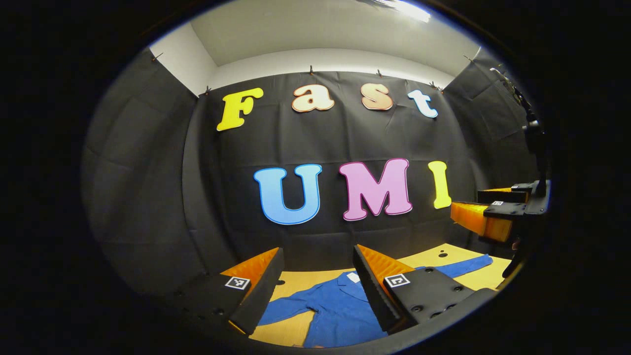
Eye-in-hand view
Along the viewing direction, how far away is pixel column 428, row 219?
66.9 cm
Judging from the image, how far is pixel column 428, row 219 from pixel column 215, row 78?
190.4 cm
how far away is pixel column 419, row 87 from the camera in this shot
73.7 cm
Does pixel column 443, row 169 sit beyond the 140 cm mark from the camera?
no
